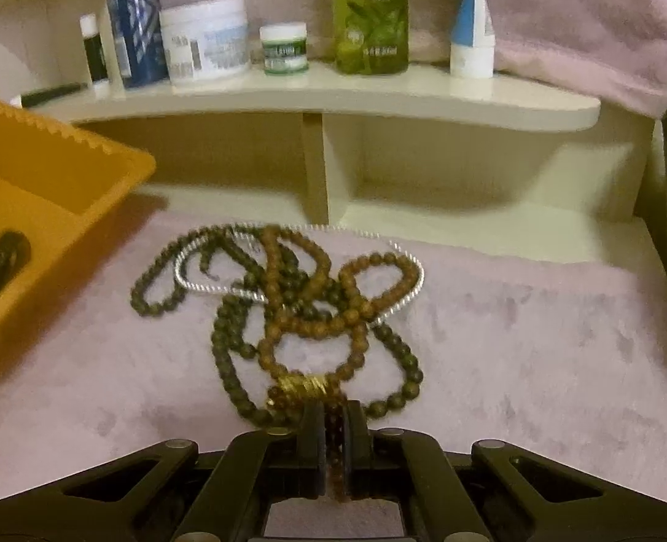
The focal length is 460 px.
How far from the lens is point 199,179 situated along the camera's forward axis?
390 millimetres

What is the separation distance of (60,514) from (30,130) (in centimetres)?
35.5

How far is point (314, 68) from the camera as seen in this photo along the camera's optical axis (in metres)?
0.288

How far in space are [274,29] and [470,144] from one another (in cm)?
16.3

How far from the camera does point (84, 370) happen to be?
0.206 m

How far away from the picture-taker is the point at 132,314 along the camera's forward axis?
24.2cm

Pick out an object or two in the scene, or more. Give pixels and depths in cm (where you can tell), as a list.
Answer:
- gold charm (305, 386)
- tray (26, 171): 31.8 cm
- blue spray bottle (133, 5): 27.5 cm
- white cream jar (207, 39): 27.0 cm
- white shelf (333, 98): 24.5 cm
- dark red-brown bead strand (334, 429)

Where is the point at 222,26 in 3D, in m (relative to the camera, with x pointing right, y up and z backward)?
(-0.074, 0.165, -0.270)

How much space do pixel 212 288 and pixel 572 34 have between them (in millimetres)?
274

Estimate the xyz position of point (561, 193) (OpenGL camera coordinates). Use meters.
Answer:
(0.175, 0.062, -0.318)

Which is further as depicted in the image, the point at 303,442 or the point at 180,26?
the point at 180,26

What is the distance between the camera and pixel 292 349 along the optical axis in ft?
0.703

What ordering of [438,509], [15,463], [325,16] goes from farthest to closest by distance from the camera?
1. [325,16]
2. [15,463]
3. [438,509]

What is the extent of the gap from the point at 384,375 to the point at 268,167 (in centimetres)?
24.5

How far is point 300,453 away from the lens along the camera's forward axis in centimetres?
8.8

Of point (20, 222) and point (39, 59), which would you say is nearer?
point (20, 222)

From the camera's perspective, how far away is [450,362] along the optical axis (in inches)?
7.91

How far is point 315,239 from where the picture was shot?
0.290 meters
